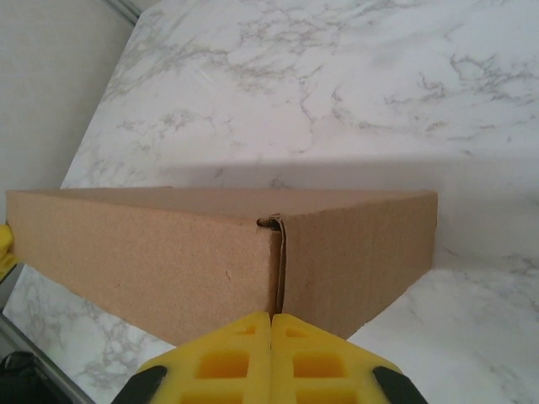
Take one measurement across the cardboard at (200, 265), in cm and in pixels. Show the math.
Actual size ≈ 26.2 cm
Opposite edges: (33, 265), (429, 265)
Size in pixels = 429 − 33 = 396 px
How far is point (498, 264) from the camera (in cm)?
19.2
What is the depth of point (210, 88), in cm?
46.0
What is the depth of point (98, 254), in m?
0.16
